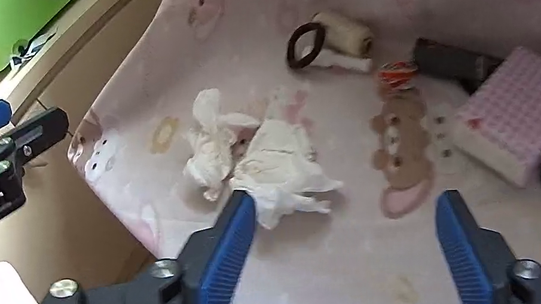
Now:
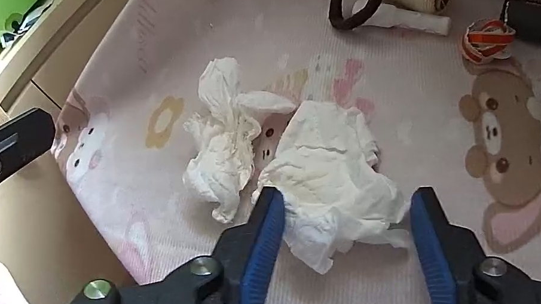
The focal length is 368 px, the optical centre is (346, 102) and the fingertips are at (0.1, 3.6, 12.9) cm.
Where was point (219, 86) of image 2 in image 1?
[207, 109]
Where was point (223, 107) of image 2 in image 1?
[210, 124]
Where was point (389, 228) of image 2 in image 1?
[317, 201]
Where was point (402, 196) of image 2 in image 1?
[328, 182]
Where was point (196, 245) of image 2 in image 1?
[192, 218]
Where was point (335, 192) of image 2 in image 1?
[283, 177]
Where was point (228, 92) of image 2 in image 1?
[213, 113]
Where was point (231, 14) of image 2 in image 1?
[214, 54]
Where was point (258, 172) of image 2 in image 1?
[234, 166]
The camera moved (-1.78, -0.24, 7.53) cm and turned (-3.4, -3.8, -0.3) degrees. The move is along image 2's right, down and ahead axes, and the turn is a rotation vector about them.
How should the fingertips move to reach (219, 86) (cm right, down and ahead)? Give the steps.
In image 1: (207, 109)
Lens distortion: too large to triangulate
Estimated depth ≈ 16.8 cm
Right of the camera ≈ -6.1 cm
Down from the camera ≈ -0.8 cm
From the fingertips = (right, down, depth) - fingertips = (-6.1, -0.8, 16.8) - (0.1, 3.6, 12.9) = (-6.2, -4.4, 3.9) cm
Between the fingers? no
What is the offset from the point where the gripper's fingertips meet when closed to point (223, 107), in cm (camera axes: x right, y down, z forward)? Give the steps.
In image 1: (210, 124)
Lens distortion: too large to triangulate
Estimated depth ≈ 16.3 cm
Right of the camera ≈ -5.7 cm
Down from the camera ≈ 0.2 cm
From the fingertips = (right, down, depth) - fingertips = (-5.7, 0.2, 16.3) - (0.1, 3.6, 12.9) = (-5.8, -3.4, 3.4) cm
Between the fingers? no
